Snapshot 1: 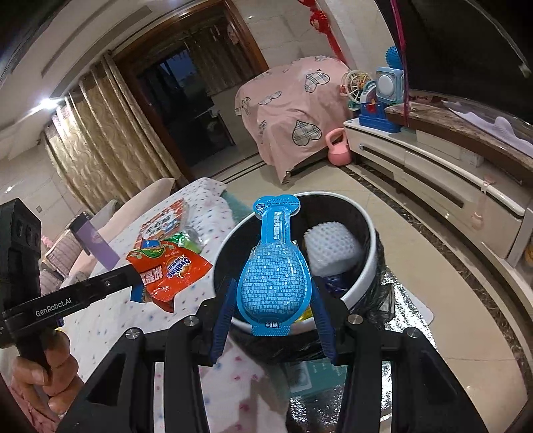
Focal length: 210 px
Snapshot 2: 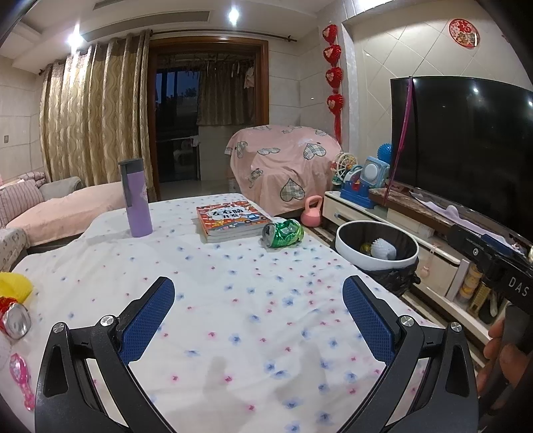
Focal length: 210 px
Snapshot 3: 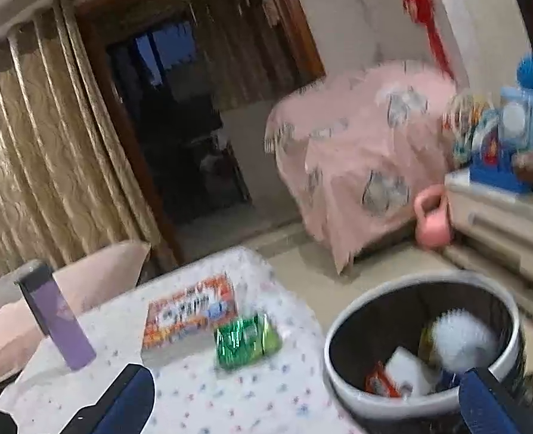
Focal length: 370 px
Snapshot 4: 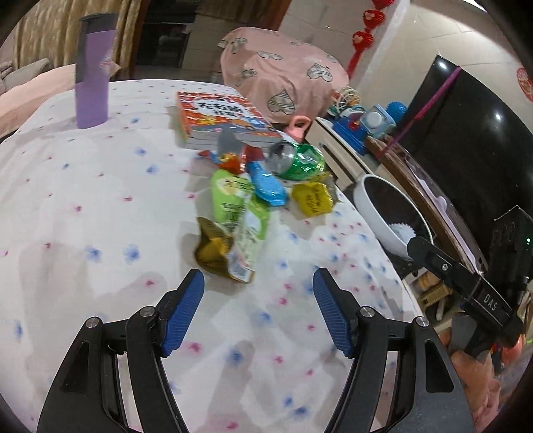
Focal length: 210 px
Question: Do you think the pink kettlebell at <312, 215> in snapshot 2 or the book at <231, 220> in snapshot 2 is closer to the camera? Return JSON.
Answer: {"value": "book"}

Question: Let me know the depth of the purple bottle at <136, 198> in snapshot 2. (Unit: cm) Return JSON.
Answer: {"value_cm": 42.2}

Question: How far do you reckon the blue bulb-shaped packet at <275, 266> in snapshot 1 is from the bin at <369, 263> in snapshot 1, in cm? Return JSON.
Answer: {"value_cm": 9.4}

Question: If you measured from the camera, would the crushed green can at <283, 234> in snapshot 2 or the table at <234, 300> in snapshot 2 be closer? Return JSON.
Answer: {"value": "table"}

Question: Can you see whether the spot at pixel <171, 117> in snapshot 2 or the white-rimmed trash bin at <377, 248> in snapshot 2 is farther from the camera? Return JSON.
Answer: {"value": "spot at pixel <171, 117> in snapshot 2"}

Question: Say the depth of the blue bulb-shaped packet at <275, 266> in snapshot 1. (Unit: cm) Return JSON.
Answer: {"value_cm": 11.6}

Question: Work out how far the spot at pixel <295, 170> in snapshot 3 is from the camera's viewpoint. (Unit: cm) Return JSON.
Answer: {"value_cm": 198.8}

